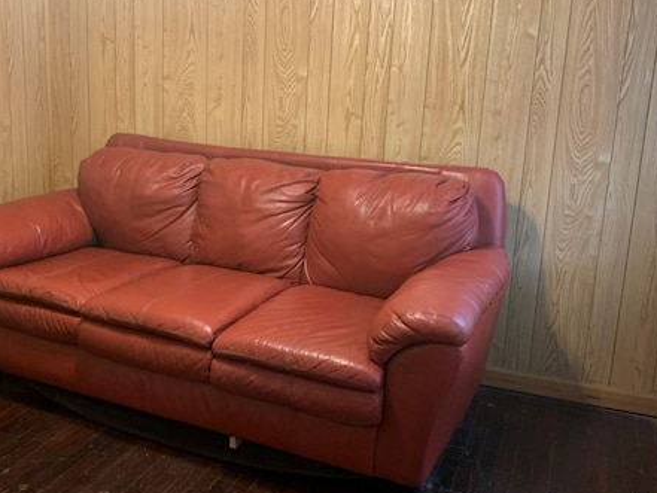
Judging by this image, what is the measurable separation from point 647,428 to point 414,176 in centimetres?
130

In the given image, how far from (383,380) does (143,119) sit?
2.01 metres

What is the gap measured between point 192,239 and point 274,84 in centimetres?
79

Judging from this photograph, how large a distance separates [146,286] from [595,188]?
5.71 ft

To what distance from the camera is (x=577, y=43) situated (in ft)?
8.52

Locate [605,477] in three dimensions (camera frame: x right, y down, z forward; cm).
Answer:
(91, 76, 230)

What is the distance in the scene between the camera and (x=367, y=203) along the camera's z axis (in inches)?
99.5

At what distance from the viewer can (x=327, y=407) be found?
197 centimetres

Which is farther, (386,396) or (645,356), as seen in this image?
(645,356)

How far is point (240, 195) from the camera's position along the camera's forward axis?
2.73 m

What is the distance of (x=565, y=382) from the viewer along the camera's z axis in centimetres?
283

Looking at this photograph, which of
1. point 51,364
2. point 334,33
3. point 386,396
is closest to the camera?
point 386,396

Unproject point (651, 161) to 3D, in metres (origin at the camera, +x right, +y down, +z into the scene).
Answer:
(1.21, -0.32, 2.59)

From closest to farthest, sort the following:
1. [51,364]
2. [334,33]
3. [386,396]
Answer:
[386,396], [51,364], [334,33]

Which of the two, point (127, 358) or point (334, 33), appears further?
point (334, 33)

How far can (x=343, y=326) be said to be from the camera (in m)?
2.16

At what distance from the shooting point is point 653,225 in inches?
104

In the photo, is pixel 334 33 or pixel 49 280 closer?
pixel 49 280

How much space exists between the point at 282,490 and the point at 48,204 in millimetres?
1579

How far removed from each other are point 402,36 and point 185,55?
3.42 ft

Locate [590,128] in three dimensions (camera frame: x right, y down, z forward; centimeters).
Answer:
(100, -45, 264)

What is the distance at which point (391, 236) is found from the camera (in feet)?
8.07

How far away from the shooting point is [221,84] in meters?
3.13
